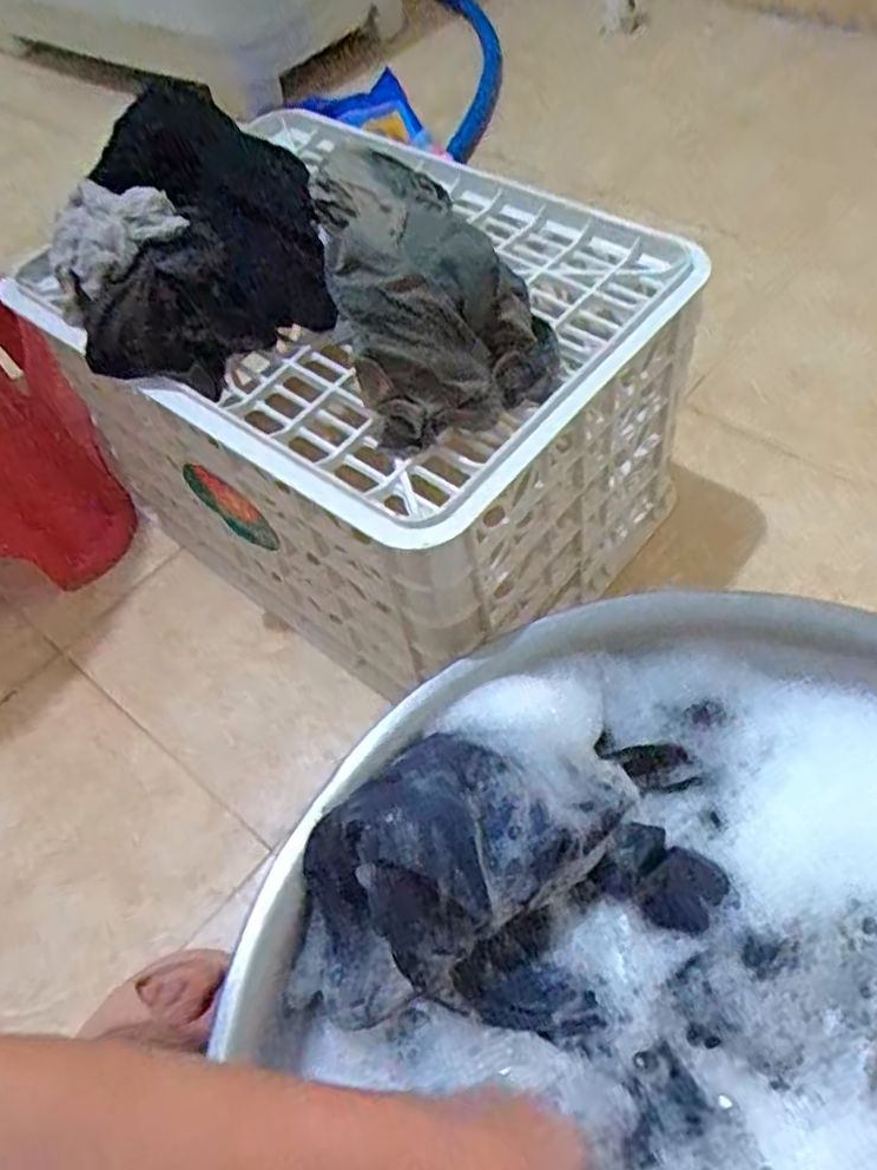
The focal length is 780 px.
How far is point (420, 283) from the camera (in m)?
0.474
